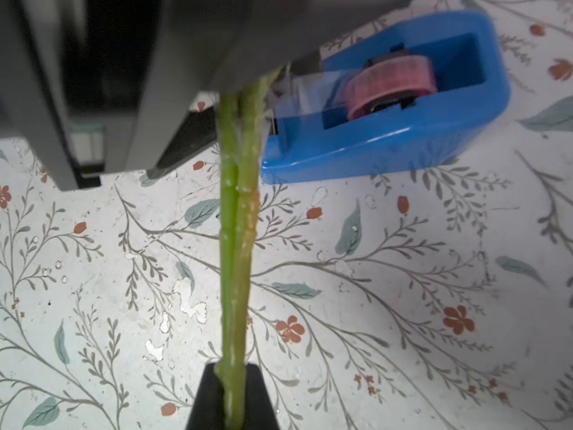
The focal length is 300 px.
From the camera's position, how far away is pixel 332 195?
0.191 meters

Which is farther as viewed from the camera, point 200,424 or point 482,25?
point 482,25

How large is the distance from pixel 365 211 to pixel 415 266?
3.9cm

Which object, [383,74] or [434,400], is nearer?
[383,74]

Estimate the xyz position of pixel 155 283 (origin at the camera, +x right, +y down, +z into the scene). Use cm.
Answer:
(-9.0, 4.4, 19.1)

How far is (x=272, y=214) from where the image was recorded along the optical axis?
0.191m

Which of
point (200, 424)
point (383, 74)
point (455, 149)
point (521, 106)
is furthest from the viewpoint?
point (521, 106)

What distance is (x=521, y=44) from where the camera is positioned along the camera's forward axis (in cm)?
19.4

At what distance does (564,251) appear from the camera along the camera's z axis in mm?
180

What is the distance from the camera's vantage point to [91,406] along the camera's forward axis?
0.183 metres

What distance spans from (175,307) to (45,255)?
0.373ft

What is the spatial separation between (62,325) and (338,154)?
21.6cm

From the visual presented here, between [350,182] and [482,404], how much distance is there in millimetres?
125

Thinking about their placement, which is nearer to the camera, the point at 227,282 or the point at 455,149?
the point at 227,282

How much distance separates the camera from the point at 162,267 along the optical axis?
0.192m

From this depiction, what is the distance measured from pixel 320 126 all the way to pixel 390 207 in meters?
0.064

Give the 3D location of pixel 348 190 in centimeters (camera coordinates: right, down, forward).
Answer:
(3.5, -1.4, 19.0)

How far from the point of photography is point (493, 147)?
0.617ft

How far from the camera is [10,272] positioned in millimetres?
199

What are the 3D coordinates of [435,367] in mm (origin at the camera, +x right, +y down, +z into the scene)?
(76, 75, 176)

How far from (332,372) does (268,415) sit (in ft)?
0.383

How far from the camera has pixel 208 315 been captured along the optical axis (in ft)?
0.611

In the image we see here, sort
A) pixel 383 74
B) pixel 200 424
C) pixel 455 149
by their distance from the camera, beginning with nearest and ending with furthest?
pixel 200 424, pixel 383 74, pixel 455 149
